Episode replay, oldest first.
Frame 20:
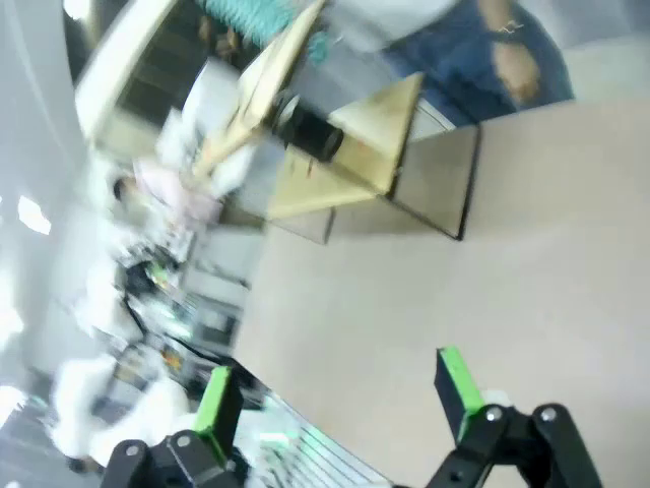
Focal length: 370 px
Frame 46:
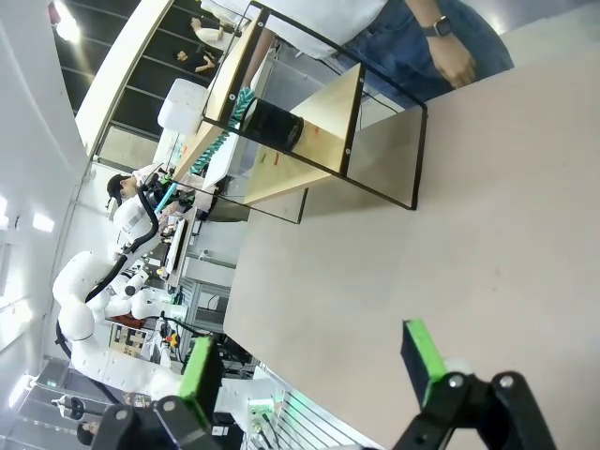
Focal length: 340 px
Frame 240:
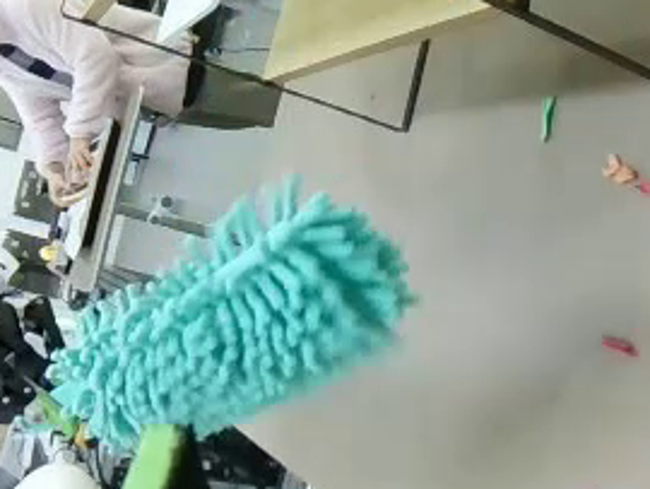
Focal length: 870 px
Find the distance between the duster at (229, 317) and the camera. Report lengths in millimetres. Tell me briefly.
Close to 476 mm.
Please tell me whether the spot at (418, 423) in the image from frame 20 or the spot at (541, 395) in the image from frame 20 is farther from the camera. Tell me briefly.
I'd go with the spot at (418, 423) in the image from frame 20.
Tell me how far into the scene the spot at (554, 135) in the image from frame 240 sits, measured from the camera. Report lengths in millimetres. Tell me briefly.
645 mm.
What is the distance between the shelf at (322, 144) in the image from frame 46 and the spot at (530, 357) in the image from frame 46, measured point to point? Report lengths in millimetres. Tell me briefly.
They're about 422 mm apart.
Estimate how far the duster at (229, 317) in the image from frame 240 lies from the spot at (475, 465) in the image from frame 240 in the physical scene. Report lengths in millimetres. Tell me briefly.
About 269 mm.
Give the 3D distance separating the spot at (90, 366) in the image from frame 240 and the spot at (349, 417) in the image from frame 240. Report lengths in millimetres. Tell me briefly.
About 344 mm.
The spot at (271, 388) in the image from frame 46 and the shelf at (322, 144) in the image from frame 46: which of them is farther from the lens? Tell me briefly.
I'd go with the spot at (271, 388) in the image from frame 46.
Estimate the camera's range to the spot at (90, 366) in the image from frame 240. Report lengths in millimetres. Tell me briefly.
It's about 558 mm away.
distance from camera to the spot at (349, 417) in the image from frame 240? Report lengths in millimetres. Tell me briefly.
840 mm, roughly.
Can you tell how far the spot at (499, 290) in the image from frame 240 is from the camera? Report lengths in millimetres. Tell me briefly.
668 mm, roughly.
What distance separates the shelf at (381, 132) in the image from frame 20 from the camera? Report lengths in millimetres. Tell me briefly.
It's about 504 mm away.
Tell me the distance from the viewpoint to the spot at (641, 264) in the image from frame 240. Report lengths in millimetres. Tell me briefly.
531 mm from the camera.
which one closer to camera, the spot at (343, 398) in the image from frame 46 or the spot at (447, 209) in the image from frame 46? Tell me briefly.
The spot at (447, 209) in the image from frame 46.
